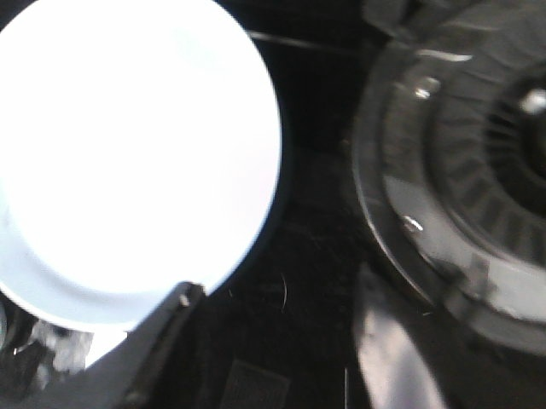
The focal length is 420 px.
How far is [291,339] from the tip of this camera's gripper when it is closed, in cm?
10.4

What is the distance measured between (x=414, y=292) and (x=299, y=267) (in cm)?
5.6

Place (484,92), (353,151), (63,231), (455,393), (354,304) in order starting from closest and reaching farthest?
(455,393) < (354,304) < (484,92) < (353,151) < (63,231)

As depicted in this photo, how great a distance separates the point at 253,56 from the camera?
20.6 centimetres

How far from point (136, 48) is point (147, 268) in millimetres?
122

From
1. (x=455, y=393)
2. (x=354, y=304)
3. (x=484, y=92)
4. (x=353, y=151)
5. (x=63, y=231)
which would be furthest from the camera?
(x=63, y=231)

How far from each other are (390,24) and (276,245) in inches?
4.90

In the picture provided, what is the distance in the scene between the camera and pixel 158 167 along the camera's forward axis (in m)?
0.229

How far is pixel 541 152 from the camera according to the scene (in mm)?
172

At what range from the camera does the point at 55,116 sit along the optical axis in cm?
24.4

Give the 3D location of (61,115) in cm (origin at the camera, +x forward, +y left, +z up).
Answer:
(24.3, 12.0, 4.6)

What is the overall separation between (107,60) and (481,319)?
9.22 inches

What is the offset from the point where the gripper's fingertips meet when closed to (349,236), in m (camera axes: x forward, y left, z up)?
(0.095, -0.037, 0.011)

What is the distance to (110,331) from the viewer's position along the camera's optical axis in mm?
207

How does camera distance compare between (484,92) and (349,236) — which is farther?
(349,236)

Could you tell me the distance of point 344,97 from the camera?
0.722ft

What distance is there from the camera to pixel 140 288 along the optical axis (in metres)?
0.219

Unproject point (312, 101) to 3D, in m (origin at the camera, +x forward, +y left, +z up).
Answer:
(0.223, -0.022, 0.049)

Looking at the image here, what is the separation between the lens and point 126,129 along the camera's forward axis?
234 millimetres

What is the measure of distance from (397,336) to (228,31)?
0.568ft

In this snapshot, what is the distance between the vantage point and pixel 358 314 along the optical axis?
100 millimetres

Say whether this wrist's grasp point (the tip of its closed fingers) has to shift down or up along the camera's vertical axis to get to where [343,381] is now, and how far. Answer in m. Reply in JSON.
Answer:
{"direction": "down", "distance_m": 0.059}

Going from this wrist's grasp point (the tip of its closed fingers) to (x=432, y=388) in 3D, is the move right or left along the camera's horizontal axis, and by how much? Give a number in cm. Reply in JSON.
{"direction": "right", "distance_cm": 2.2}

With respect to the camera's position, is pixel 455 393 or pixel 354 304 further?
pixel 354 304

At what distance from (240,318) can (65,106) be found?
0.512 ft

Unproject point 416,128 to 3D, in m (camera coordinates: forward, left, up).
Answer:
(0.200, -0.069, 0.032)

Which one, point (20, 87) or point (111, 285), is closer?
point (111, 285)
